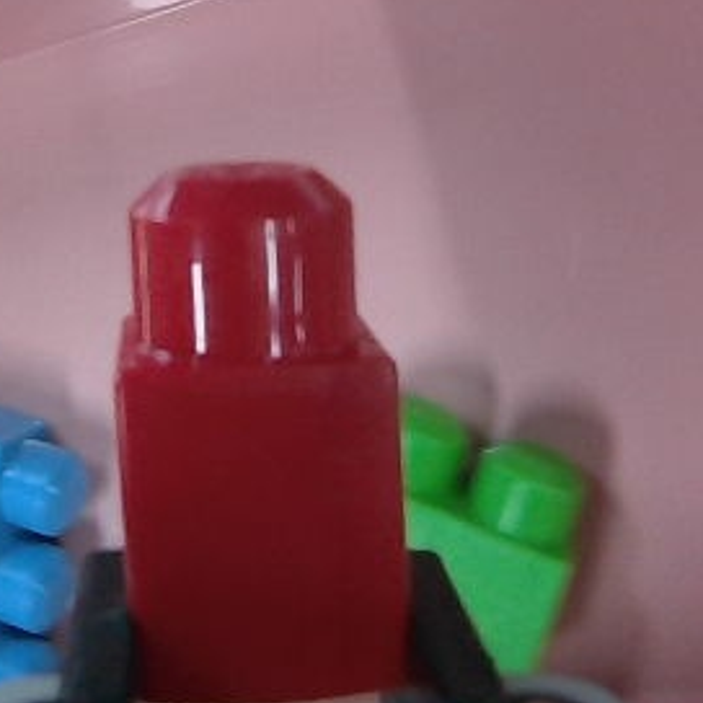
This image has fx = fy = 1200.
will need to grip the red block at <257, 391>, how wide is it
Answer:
Measured across, the red block at <257, 391> comes to 3.1 cm.
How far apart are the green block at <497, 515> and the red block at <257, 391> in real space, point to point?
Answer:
In the real scene, the green block at <497, 515> and the red block at <257, 391> are separated by 20.4 cm, point to point.
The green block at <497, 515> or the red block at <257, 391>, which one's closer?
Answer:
Looking at the red block at <257, 391> and the green block at <497, 515>, the camera sits closer to the red block.
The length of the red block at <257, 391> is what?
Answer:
In the real world, the longest dimension of the red block at <257, 391> is about 5.9 cm.
